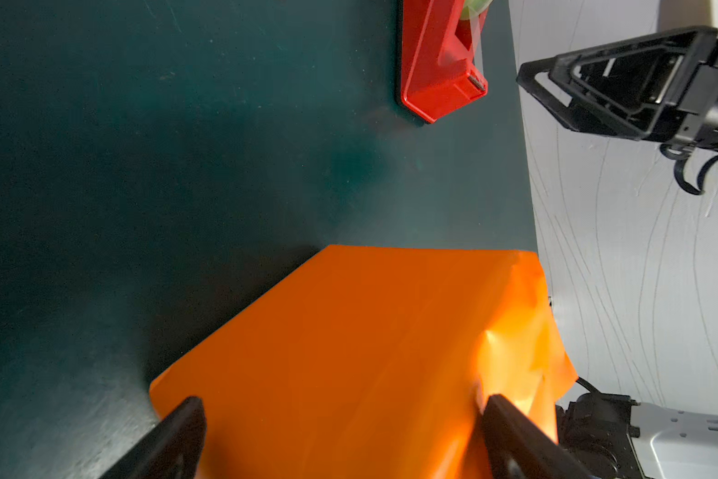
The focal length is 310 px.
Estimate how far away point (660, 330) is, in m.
0.559
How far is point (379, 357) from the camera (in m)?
0.107
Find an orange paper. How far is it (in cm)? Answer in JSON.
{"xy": [344, 380], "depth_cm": 10.3}
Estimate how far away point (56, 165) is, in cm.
12.2
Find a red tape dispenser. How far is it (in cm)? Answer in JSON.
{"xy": [445, 4], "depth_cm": 26.6}
